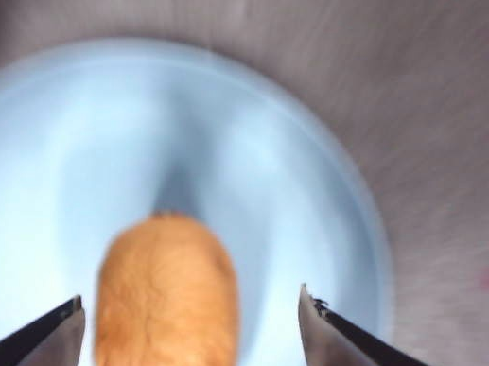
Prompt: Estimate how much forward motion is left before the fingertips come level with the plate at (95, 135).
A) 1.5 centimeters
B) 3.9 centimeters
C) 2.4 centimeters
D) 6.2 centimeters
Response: D

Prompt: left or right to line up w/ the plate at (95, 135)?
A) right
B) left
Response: B

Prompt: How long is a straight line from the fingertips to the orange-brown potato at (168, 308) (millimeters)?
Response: 8 millimeters

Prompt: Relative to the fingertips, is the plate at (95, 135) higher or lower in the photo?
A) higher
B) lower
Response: A

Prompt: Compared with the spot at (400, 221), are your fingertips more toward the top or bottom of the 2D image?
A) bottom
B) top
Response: A

